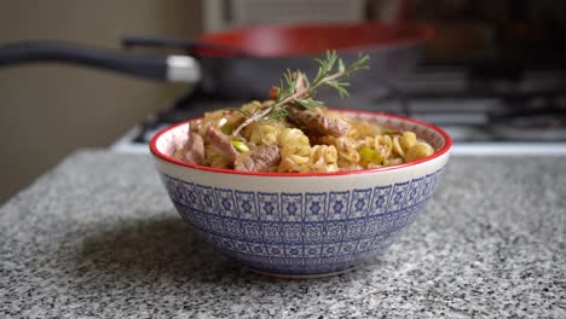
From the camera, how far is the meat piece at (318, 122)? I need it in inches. It's 23 in away.
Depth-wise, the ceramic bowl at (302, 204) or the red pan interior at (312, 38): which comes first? I'd say the ceramic bowl.
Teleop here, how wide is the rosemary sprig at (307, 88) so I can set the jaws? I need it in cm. The rosemary sprig at (307, 88): about 2 cm.
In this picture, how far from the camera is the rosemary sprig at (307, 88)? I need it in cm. About 60 cm.
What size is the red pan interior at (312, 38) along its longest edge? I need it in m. I'd put the red pan interior at (312, 38) at 0.26 m.
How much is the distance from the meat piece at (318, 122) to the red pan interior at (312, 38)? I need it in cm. Looks like 61 cm.
